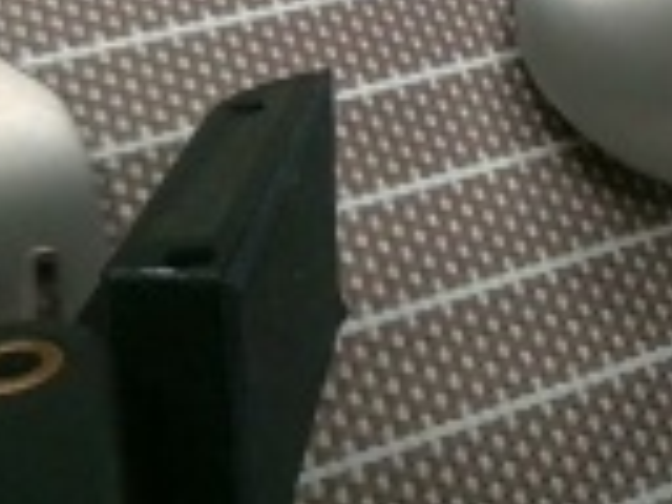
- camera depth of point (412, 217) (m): 0.12
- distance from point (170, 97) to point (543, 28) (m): 0.04
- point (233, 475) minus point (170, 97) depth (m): -0.05
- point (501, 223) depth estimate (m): 0.12
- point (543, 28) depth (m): 0.13
